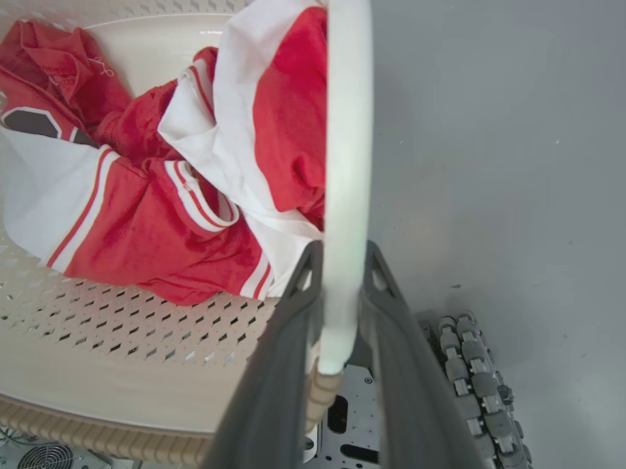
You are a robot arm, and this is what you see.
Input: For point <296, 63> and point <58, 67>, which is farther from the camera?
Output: Point <58, 67>
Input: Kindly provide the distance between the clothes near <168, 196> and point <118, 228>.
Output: 4.7 centimeters
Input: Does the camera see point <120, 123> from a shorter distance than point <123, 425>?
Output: No
